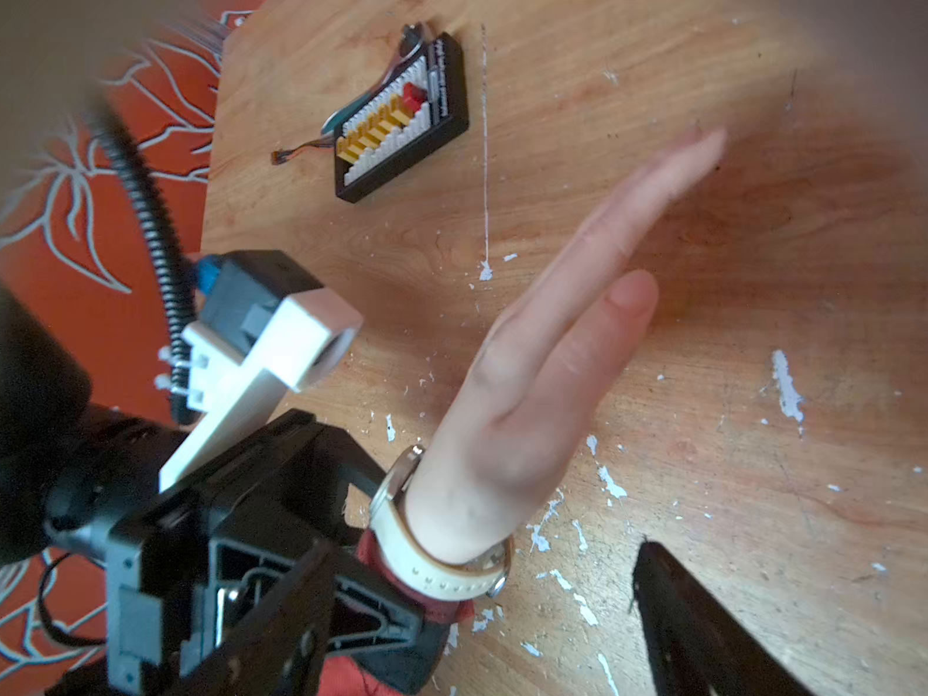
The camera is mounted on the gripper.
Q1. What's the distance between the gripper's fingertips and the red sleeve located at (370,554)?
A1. about 6.9 centimeters

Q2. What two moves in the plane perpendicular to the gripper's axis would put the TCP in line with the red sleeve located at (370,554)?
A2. 4.3 centimeters to the left; 4.2 centimeters down

